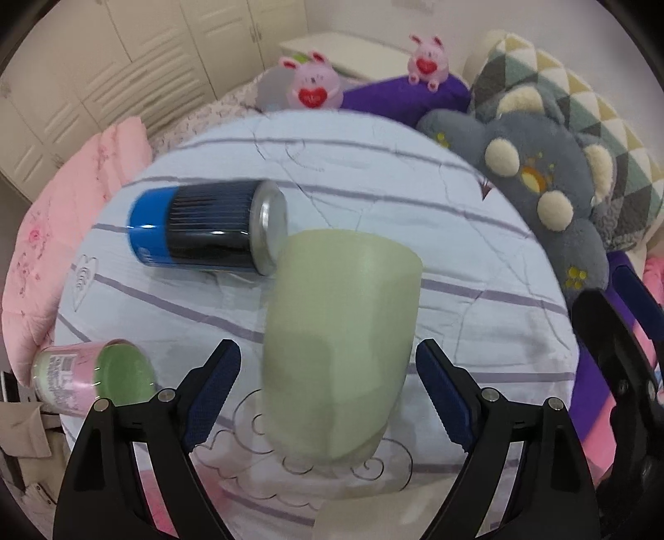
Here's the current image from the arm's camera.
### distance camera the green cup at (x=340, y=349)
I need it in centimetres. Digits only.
9.6

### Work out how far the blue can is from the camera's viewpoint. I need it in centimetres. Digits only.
13.7

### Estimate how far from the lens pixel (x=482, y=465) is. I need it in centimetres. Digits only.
4.1

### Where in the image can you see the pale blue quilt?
(x=374, y=199)

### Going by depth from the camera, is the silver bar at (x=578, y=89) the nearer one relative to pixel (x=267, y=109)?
Not in the image.

